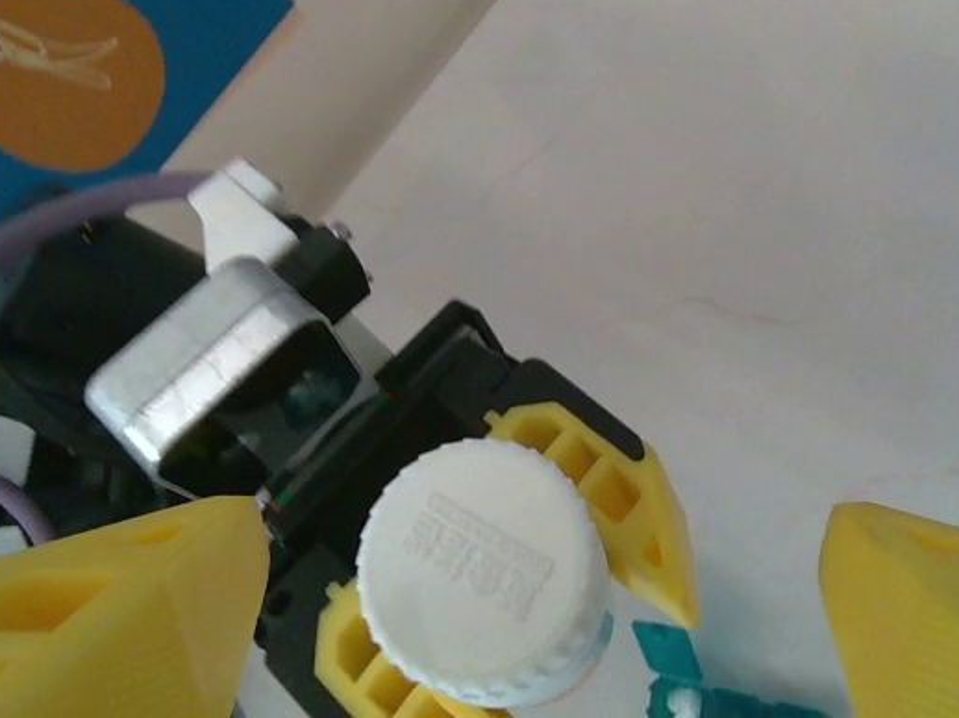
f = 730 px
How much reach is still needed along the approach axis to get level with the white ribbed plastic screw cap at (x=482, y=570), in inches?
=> 0.6 in or so.
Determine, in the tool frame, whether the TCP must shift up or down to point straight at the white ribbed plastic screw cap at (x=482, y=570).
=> Move the gripper down.
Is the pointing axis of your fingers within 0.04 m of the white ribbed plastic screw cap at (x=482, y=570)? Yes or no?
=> Yes
